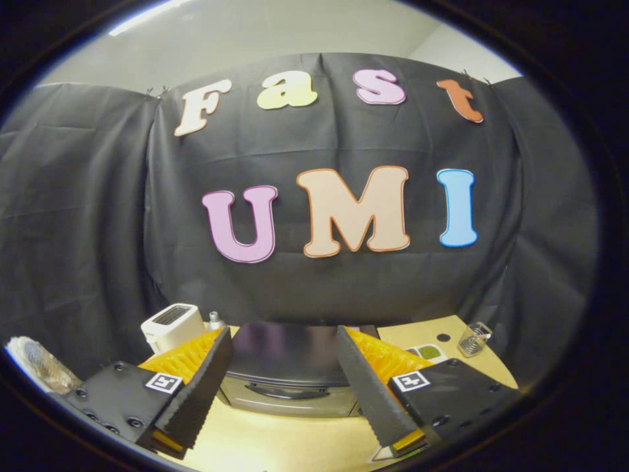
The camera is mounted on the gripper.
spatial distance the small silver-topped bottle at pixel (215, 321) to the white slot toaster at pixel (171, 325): 14 cm.
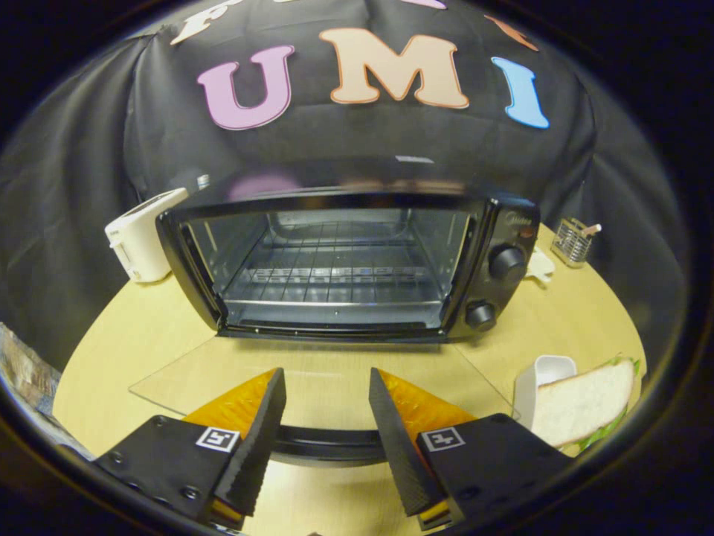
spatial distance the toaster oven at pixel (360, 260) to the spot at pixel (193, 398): 31 cm.
